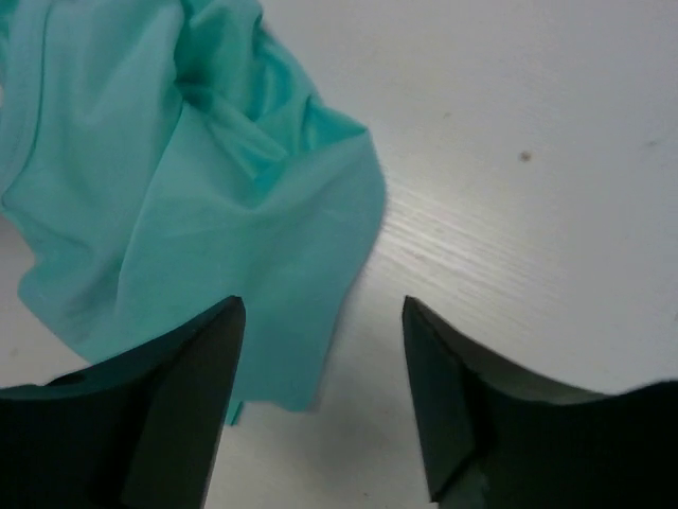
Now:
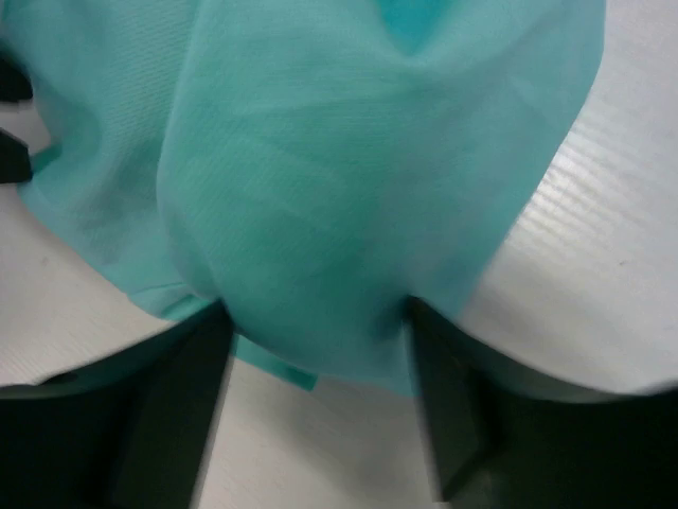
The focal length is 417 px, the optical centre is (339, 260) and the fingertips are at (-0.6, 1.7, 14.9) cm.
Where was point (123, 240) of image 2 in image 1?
[94, 322]
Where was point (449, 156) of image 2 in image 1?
[288, 251]
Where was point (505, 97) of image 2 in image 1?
[321, 219]
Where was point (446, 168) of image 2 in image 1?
[287, 257]
